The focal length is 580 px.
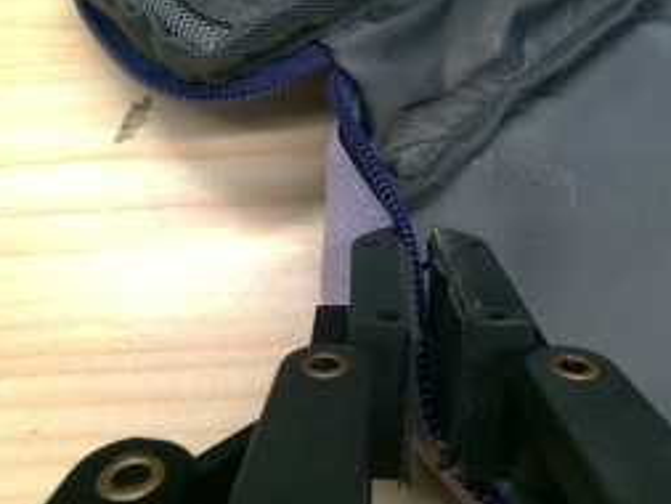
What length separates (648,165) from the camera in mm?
152

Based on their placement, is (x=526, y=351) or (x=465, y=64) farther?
(x=465, y=64)

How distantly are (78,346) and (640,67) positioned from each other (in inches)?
6.61

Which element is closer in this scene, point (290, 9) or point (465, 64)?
point (290, 9)

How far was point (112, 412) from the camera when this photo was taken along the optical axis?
128mm

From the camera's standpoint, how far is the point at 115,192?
0.146 m

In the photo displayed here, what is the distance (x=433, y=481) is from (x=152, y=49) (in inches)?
4.53

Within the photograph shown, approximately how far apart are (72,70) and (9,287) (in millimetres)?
62

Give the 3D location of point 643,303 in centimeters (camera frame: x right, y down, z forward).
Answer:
(7.5, 1.3, 13.6)

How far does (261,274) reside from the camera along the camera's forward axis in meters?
0.137

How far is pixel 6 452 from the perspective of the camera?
0.125 metres

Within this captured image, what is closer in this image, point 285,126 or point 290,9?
point 290,9

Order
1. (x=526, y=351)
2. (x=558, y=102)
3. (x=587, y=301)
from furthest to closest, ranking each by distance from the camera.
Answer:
(x=558, y=102), (x=587, y=301), (x=526, y=351)

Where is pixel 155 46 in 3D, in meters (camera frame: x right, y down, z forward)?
(-0.042, -0.048, 0.136)

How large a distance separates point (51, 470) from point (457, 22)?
5.65 inches

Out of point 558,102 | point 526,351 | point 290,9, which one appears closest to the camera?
point 526,351

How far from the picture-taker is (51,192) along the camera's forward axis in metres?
0.146

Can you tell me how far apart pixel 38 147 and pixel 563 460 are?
14.4 cm

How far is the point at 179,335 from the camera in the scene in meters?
0.133

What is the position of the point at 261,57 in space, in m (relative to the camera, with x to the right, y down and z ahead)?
(-0.015, -0.041, 0.120)

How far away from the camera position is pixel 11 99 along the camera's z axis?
157 millimetres

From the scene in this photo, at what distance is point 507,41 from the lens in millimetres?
155

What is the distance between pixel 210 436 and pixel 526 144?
106 mm
